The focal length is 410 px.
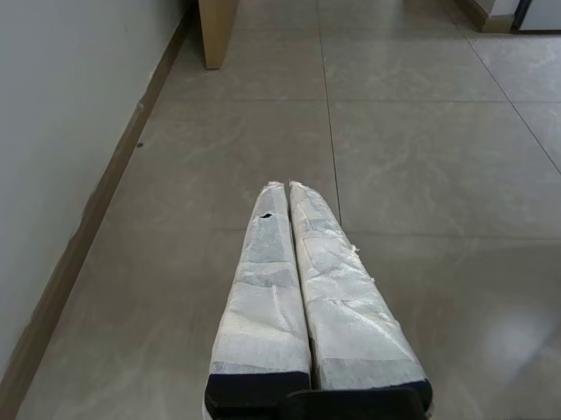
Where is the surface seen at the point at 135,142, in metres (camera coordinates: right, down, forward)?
(-0.447, -0.208, 1.232)

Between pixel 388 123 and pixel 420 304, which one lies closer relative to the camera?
pixel 420 304

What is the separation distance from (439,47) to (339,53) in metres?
0.41

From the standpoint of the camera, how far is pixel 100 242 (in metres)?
0.95

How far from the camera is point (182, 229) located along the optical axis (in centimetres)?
99.0

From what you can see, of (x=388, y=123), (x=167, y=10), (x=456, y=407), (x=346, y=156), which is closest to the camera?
(x=456, y=407)

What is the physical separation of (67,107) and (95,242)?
31.7 cm

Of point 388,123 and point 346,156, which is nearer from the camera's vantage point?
point 346,156

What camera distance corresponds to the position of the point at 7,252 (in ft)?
2.16

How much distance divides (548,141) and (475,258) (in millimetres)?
572

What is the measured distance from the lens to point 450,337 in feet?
2.65

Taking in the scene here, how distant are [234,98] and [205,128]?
20.1 cm

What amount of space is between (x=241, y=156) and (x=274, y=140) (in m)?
0.12

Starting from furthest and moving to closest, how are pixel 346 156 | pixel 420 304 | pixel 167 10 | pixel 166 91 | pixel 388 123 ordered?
1. pixel 167 10
2. pixel 166 91
3. pixel 388 123
4. pixel 346 156
5. pixel 420 304

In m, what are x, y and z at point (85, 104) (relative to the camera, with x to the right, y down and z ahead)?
(-0.456, -0.247, 0.929)

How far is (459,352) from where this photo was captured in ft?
2.58

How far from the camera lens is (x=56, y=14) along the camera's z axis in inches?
31.39

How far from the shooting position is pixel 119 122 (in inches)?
44.40

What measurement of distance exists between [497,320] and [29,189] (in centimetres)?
93.4

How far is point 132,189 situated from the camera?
1092 millimetres

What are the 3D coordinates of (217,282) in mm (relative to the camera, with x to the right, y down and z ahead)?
(-138, 158, 883)

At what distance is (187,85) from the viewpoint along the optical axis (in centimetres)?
149.5

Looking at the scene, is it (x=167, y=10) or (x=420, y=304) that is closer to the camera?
(x=420, y=304)
